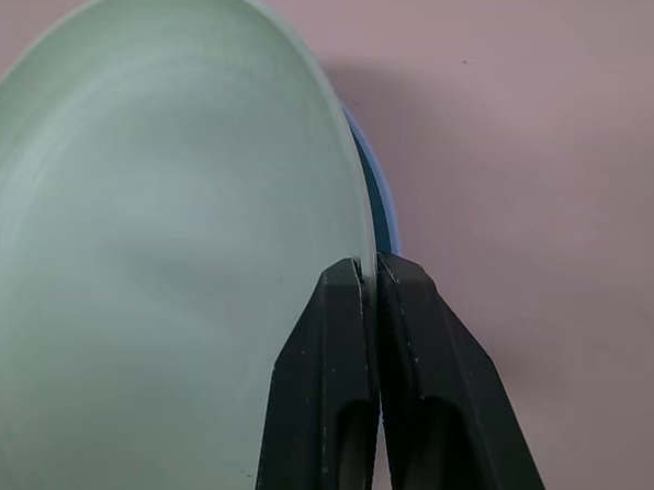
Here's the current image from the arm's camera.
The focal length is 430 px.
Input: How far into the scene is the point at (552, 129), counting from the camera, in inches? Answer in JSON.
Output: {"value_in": 6.4}
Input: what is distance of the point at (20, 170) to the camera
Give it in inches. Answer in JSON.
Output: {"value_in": 7.1}
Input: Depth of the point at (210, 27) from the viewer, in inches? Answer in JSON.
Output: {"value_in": 5.4}
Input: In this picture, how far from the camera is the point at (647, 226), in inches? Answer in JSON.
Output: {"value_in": 5.9}
